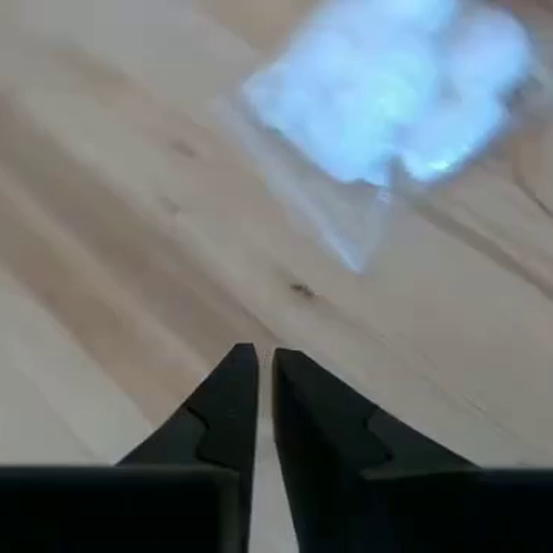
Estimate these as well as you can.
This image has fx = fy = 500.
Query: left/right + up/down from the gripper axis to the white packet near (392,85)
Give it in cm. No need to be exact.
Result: right by 5 centimetres, up by 6 centimetres
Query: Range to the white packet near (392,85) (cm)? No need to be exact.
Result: roughly 17 centimetres
